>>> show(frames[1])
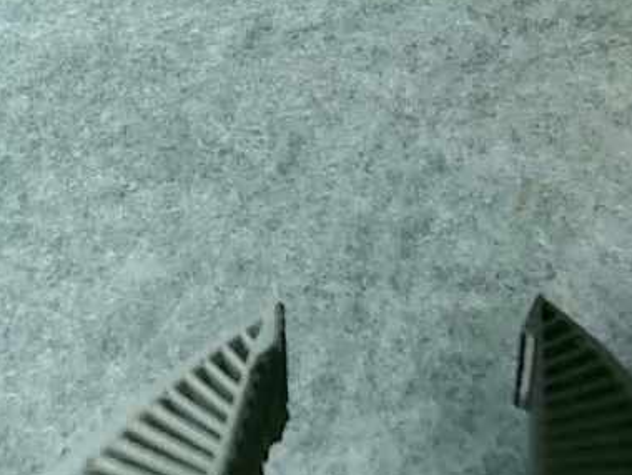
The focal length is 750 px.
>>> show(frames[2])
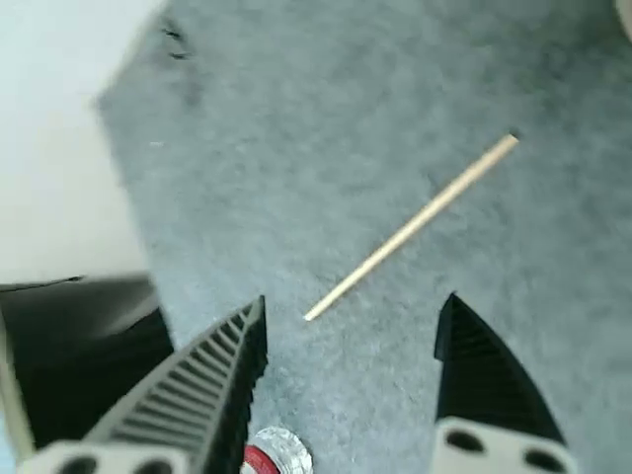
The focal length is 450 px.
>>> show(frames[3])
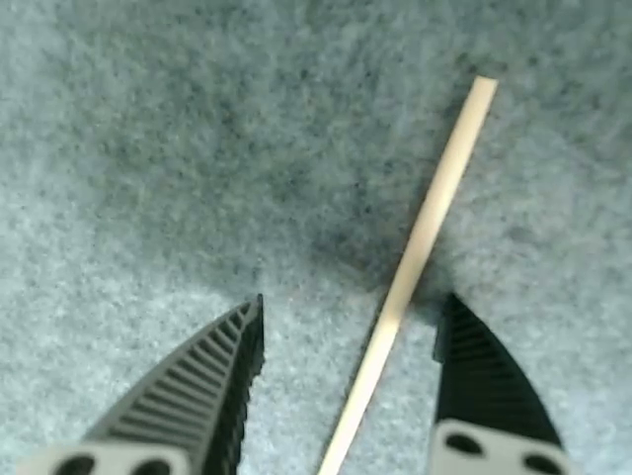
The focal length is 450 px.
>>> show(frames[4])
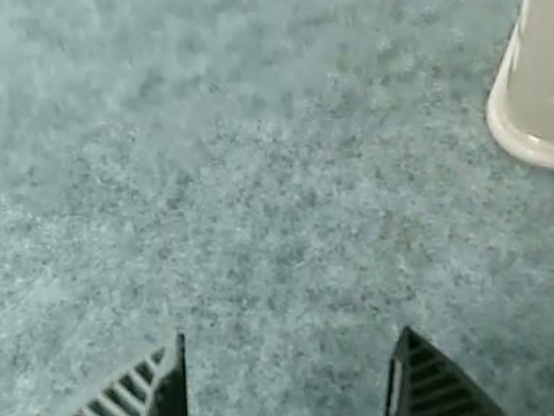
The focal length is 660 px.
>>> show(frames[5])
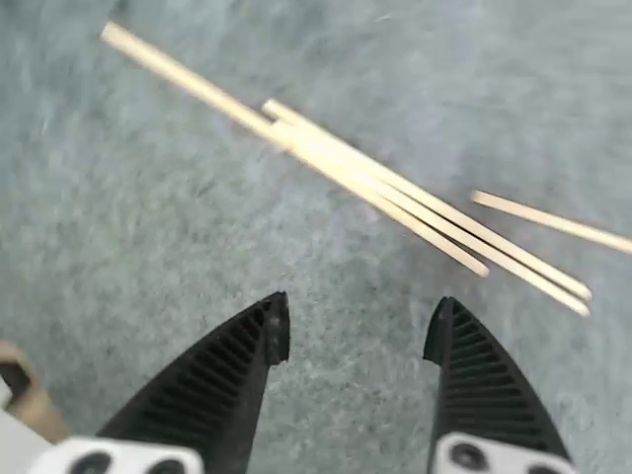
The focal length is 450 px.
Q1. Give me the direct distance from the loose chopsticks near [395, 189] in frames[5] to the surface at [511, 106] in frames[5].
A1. Roughly 0.065 m.

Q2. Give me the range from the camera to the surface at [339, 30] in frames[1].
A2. Looks like 0.184 m.

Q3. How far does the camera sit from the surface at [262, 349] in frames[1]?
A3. I'd estimate 0.113 m.

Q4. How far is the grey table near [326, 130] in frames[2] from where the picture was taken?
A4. Approximately 0.365 m.

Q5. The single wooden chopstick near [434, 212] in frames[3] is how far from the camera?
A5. I'd say 0.120 m.

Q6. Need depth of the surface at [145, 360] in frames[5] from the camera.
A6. 0.207 m, roughly.

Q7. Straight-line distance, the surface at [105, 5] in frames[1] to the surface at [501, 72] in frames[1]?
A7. That's roughly 0.105 m.

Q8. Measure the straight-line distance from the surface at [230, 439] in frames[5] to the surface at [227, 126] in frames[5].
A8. It's about 0.131 m.

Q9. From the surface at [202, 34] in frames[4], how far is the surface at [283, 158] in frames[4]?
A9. roughly 0.047 m

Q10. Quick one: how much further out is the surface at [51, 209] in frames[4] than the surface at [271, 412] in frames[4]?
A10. 0.026 m more distance.

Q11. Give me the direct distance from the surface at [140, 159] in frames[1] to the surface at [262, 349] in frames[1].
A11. 0.088 m

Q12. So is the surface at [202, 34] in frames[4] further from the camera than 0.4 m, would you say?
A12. No.

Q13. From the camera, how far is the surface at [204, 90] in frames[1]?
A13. Roughly 0.187 m.

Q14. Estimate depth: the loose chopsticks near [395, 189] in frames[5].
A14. About 0.206 m from the camera.

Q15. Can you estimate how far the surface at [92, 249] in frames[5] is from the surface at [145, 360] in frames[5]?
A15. My estimate is 0.057 m.

